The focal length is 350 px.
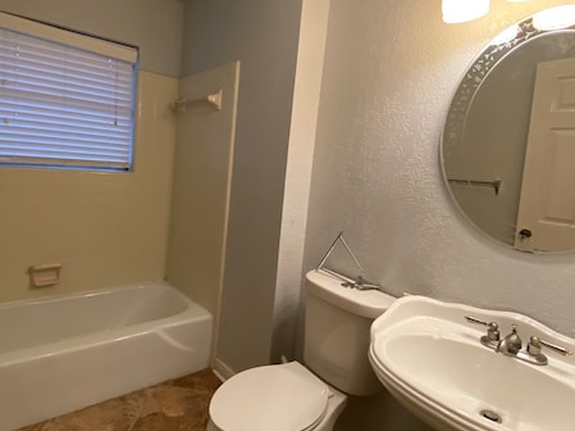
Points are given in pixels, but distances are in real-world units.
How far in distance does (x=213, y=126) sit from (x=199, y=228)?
0.65 meters

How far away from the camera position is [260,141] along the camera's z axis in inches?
67.9

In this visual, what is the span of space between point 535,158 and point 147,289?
2.26 metres

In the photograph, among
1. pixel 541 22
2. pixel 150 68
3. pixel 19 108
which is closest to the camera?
pixel 541 22

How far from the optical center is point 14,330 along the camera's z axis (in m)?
1.90

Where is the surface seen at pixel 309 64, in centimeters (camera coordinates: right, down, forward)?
(9, -70, 158)

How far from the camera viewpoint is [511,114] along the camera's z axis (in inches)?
46.3

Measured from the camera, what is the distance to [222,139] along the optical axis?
1.96 metres

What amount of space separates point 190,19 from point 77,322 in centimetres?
214

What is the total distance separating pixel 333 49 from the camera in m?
1.59

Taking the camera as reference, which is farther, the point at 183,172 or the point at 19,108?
the point at 183,172

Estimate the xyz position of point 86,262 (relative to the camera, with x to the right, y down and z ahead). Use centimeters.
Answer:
(-133, 30, 214)

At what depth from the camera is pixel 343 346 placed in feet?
4.46

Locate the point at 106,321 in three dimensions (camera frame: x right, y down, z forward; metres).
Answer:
(-1.22, 0.71, 2.24)

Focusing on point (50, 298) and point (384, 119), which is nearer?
point (384, 119)

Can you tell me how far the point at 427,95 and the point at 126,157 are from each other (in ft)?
6.15

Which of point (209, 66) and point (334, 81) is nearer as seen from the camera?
point (334, 81)

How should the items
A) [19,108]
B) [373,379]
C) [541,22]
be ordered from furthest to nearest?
[19,108] → [373,379] → [541,22]

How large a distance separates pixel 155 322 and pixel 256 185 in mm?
956

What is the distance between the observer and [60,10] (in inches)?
71.1

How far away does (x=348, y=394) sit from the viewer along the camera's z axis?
1.37 metres

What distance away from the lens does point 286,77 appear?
1.58 m

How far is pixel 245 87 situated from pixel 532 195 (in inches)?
51.8
